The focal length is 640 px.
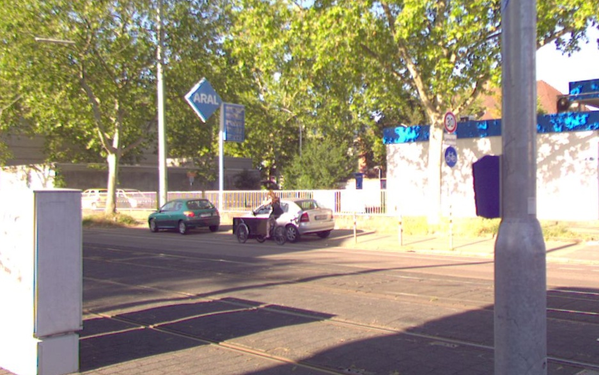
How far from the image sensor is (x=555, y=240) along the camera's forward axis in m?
17.7

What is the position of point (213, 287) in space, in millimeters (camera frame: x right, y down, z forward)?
(-1256, 1437, 9651)

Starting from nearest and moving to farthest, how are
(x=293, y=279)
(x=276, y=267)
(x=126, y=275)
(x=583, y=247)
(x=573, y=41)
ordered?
(x=293, y=279) < (x=126, y=275) < (x=276, y=267) < (x=583, y=247) < (x=573, y=41)

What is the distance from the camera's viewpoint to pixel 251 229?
2053 centimetres

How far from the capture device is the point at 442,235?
20.3 meters

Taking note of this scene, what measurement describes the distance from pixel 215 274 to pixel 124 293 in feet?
7.09

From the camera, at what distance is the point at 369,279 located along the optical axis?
1019cm

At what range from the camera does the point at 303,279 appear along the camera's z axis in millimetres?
10153

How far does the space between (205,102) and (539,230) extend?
1790cm

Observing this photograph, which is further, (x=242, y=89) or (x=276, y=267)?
(x=242, y=89)

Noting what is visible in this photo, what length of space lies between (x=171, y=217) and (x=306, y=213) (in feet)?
25.7

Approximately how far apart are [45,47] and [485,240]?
2239 cm

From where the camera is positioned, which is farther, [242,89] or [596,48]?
[242,89]

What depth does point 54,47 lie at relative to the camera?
97.8ft

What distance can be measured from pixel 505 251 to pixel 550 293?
28.0 ft

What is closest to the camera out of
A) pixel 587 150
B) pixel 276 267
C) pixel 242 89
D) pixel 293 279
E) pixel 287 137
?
pixel 293 279

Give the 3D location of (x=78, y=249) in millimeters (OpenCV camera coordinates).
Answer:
(-1676, 460, 5034)

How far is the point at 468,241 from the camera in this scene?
750 inches

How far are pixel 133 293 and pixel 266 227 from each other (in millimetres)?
11058

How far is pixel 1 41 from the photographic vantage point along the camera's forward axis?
29529 mm

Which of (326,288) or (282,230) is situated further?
(282,230)

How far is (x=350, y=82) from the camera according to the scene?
74.0ft

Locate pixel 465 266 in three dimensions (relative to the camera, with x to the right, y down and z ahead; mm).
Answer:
(3429, 1584, 12884)
